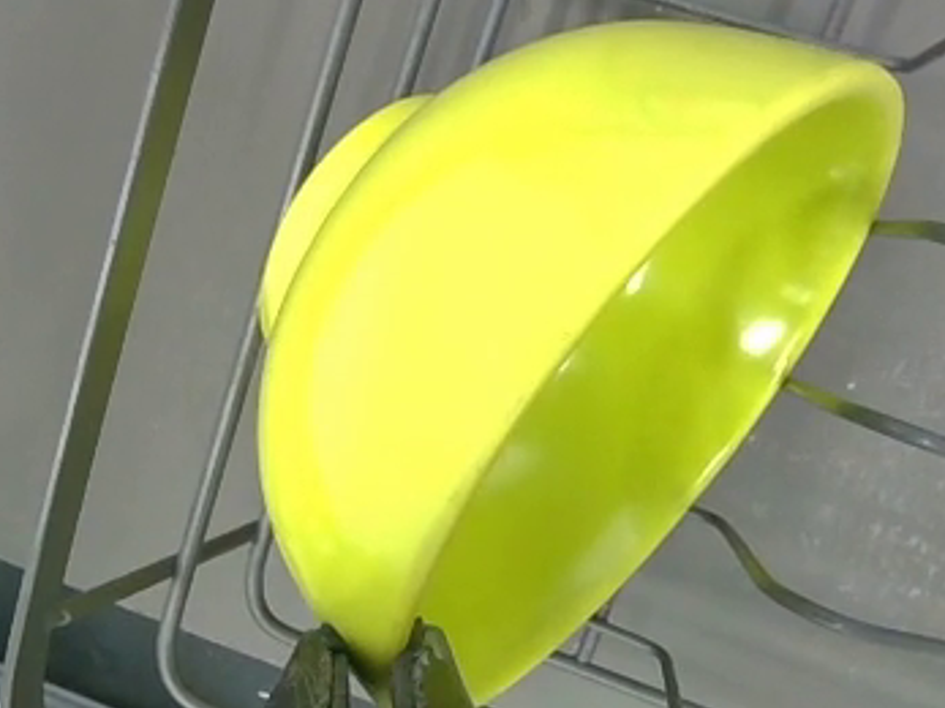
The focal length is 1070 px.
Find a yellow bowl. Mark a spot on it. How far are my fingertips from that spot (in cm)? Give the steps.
Where the fingertips would meet: pixel (377, 651), depth ≈ 14.9 cm
Yellow bowl: pixel (554, 279), depth ≈ 11.2 cm
Ahead = object depth - fingertip depth = 11.2 - 14.9 = -3.7 cm
Right of the fingertips ≈ 1.8 cm
Down from the fingertips ≈ -4.4 cm
Distance = √(ahead² + right² + down²) = √((-3.7)² + 1.8² + (-4.4)²) = 6.0 cm
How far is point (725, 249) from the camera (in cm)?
17.3
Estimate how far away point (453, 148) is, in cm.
12.3
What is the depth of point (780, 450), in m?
0.23
